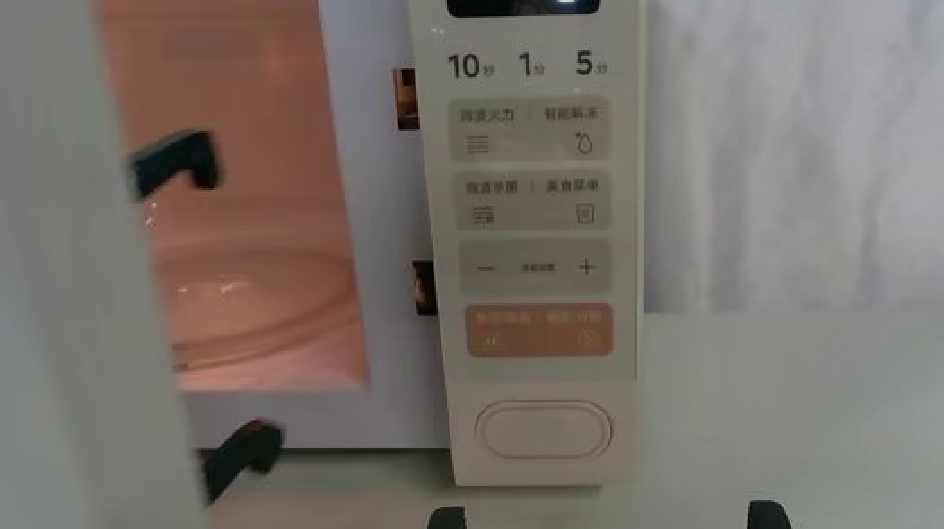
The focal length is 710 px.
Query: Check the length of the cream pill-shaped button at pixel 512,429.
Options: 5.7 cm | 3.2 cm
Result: 5.7 cm
